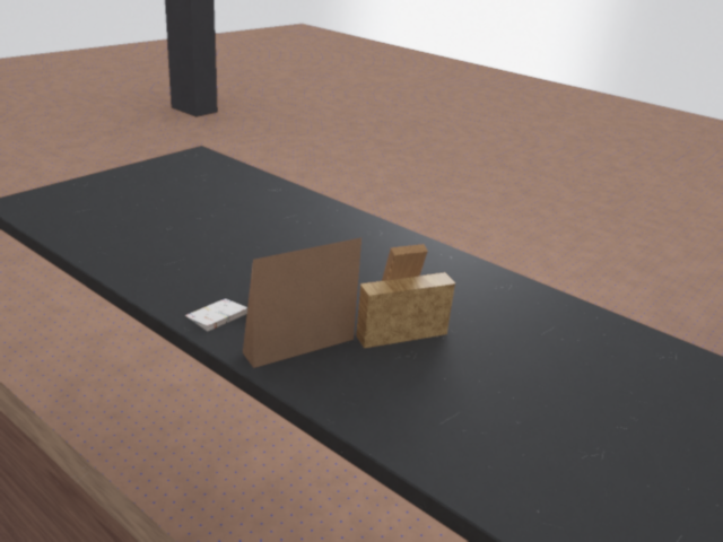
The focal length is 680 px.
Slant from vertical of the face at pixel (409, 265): 16°
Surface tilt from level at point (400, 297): 89°
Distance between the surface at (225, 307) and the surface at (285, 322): 0.16 meters
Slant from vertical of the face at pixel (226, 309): 81°
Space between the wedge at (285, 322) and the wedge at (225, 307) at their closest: 0.07 meters
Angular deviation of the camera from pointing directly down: 61°
